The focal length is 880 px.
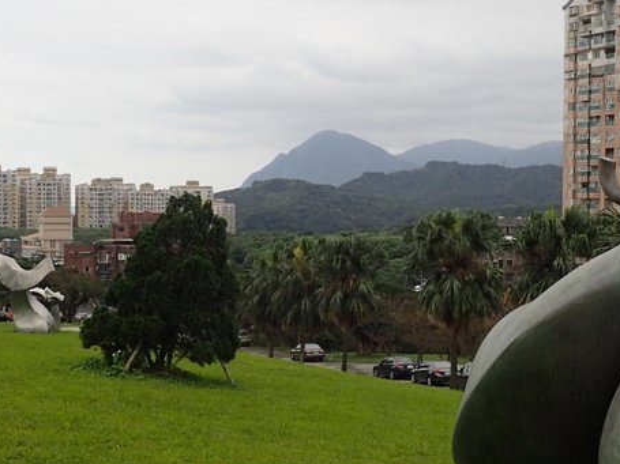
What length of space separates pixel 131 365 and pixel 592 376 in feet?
51.4

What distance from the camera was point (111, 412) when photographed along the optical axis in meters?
14.5

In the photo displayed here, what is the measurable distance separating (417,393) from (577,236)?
6.24m

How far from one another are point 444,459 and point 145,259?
8.69m

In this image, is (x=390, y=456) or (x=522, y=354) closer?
(x=522, y=354)

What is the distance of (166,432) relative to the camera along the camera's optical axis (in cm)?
1360

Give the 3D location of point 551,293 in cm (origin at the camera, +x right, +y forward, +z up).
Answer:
(146, 518, -37)

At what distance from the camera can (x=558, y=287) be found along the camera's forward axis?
5189 millimetres

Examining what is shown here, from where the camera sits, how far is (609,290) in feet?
16.1

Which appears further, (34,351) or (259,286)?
(259,286)

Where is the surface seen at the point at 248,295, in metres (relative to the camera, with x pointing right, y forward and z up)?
(-2.79, 41.24, -3.00)

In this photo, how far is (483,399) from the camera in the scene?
5211mm

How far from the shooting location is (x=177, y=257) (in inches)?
770

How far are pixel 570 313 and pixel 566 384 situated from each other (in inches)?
16.4

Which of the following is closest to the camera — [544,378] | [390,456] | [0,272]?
[544,378]

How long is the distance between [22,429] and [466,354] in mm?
34733

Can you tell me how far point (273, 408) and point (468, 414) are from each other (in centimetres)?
1193

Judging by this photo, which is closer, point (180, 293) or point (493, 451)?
point (493, 451)

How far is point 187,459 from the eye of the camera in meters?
12.0

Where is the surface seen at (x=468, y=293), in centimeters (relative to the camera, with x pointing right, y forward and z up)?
(469, 2560, -182)

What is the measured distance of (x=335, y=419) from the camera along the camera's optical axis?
1652cm

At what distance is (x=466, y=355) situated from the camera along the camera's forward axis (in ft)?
151

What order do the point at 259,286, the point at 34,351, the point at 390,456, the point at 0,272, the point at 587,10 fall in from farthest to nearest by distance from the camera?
1. the point at 587,10
2. the point at 259,286
3. the point at 0,272
4. the point at 34,351
5. the point at 390,456
